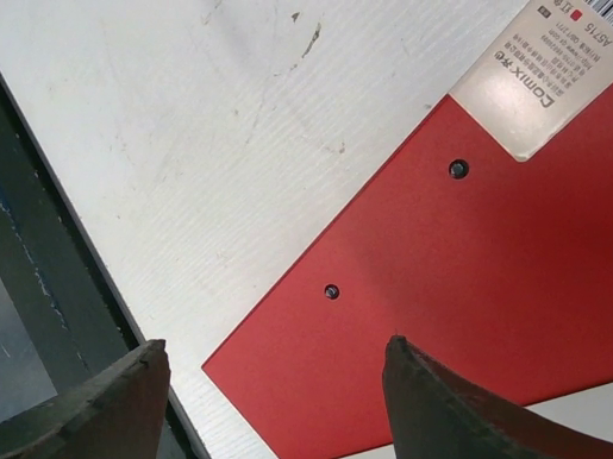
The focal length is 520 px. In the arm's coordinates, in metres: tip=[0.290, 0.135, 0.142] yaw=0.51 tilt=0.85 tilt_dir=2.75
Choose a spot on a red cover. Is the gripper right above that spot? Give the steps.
Red cover: at (577, 268)
Spot straight below the gripper: (415, 279)
Error right in the image ≈ 0.065 m
Error up in the image ≈ 0.013 m
Image right, in the arm's axes = (cos(yaw), sin(yaw)) = (cos(0.51), sin(0.51)) = (0.873, 0.488)
Image up, in the arm's axes = (-sin(yaw), cos(yaw)) = (-0.488, 0.873)
Move = error right · image right + error up · image up = 0.065 · (0.873, 0.488) + 0.013 · (-0.488, 0.873) = (0.050, 0.043) m
New position = tip + move = (0.290, 0.135) + (0.050, 0.043) = (0.340, 0.178) m
Length of the move = √(0.050² + 0.043²) = 0.066 m
Lined up (within 0.02 m)? 0.066 ≥ 0.02, so no
